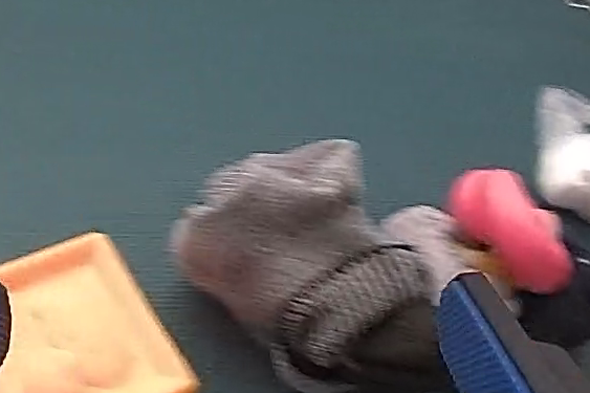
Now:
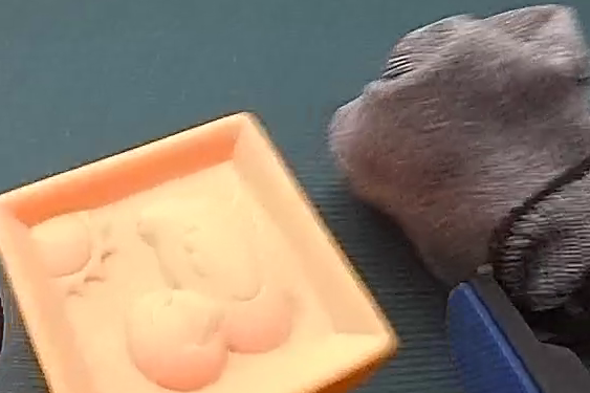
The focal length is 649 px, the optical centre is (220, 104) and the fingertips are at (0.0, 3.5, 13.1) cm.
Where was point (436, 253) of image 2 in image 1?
[247, 322]
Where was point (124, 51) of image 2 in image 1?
[24, 166]
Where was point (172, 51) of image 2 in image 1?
[62, 166]
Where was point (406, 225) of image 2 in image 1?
[225, 303]
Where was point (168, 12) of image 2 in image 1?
[59, 132]
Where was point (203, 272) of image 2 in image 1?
[69, 337]
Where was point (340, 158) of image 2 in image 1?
[176, 257]
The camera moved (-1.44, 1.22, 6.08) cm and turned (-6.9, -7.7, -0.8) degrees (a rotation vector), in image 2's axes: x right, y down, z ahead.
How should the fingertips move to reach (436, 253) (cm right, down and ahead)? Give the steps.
In image 1: (247, 322)
Lens distortion: too large to triangulate
Depth by eye: about 13.9 cm
Right of the camera: about 4.9 cm
Down from the camera: about 3.4 cm
Offset = (right, down, depth) - fingertips = (4.9, 3.4, 13.9) - (0.0, 3.5, 13.1) = (4.9, -0.1, 0.8) cm
Between the fingers? maybe
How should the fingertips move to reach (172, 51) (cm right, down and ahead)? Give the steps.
In image 1: (62, 166)
Lens distortion: too large to triangulate
Depth by eye: about 20.7 cm
Right of the camera = (x - centre x) * depth / focal length = (172 - 220) * 20.7 / 649 = -1.5 cm
Down from the camera = (y - centre y) * depth / focal length = (51 - 104) * 20.7 / 649 = -1.7 cm
Offset = (right, down, depth) - fingertips = (-1.5, -1.7, 20.7) - (0.0, 3.5, 13.1) = (-1.5, -5.2, 7.6) cm
Between the fingers? no
